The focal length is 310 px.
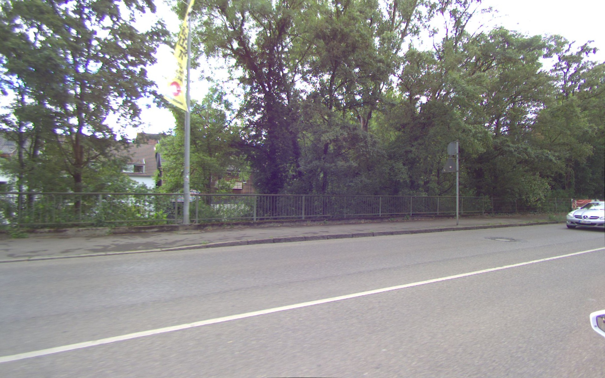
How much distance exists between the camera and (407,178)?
59.1 ft

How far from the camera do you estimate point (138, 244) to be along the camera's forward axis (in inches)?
299

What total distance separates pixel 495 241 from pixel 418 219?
5.55 metres

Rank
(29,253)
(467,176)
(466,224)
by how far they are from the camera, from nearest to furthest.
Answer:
(29,253)
(466,224)
(467,176)

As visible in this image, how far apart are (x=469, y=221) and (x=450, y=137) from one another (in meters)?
3.92

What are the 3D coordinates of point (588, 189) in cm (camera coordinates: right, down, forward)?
(2476, -15, 2712)

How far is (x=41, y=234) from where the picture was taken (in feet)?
28.2

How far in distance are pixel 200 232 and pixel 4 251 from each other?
14.3 feet

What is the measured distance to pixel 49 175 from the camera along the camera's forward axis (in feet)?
30.4

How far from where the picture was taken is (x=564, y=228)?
1348cm

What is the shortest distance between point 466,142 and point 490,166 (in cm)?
788

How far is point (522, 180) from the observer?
20.7 m

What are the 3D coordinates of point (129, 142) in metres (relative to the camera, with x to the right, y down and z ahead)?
(-6.29, -1.68, 11.13)

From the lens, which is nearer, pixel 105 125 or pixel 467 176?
pixel 105 125

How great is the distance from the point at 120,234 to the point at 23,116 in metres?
3.92

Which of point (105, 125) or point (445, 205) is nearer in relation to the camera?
point (105, 125)

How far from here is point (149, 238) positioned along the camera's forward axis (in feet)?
27.9

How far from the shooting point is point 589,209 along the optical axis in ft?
47.5

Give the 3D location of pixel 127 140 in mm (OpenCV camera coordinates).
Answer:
(-6183, -1718, 10809)

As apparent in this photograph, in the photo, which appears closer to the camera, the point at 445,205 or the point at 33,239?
the point at 33,239

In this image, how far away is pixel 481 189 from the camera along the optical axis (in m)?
20.5

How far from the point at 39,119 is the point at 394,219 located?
1414cm

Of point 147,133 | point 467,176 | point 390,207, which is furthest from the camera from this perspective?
point 467,176
